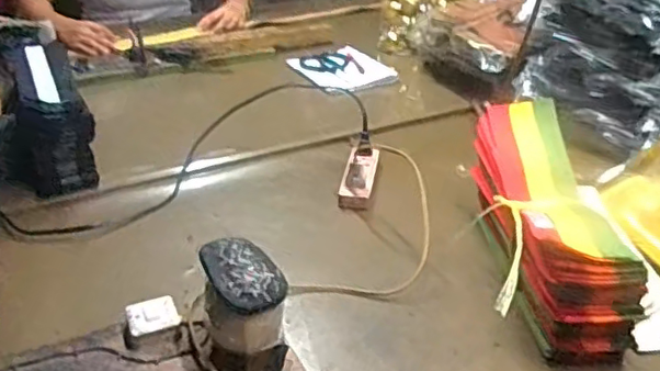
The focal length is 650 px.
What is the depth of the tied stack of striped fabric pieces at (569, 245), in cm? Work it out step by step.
Opposite edges: (494, 105), (618, 360)
Real size ≈ 31.6 cm
Size in the image = sqrt((618 - 494)^2 + (360 - 105)^2) = 284 px
Depth = focal length * real size / size in the image = 650 * 31.6 / 284 = 72.3 cm
